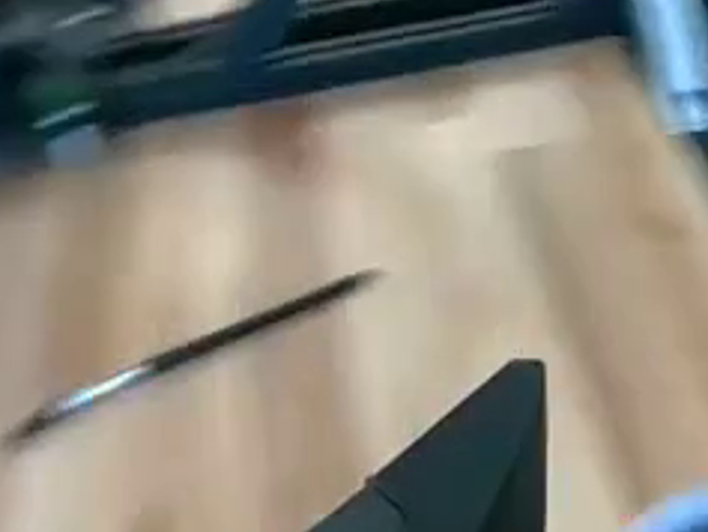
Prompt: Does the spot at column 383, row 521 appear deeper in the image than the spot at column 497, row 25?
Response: no

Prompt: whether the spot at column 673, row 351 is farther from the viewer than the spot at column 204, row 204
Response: no

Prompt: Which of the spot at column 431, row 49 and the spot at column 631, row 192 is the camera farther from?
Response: the spot at column 431, row 49

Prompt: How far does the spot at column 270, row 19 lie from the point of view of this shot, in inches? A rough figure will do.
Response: 22 in

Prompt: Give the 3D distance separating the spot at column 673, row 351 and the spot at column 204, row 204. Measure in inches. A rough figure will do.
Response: 10 in

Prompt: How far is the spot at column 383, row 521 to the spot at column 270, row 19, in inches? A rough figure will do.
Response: 20 in

